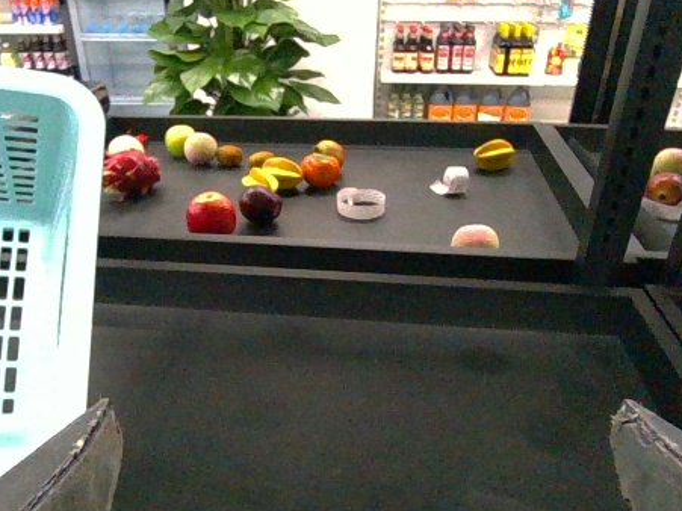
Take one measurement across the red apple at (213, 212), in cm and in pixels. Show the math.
Physical size ≈ 8.8 cm
Edges: (186, 212), (235, 212)
Size in pixels = 235 - 186 = 49 px
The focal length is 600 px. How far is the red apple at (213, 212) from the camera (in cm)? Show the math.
Depth = focal length · physical size / size in pixels = 600 · 8.8 / 49 = 107.8 cm
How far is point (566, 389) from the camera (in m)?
0.737
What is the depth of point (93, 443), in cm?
8.6
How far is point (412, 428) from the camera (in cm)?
69.1
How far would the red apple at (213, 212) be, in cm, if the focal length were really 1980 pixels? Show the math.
Depth = focal length · physical size / size in pixels = 1980 · 8.8 / 49 = 355.6 cm
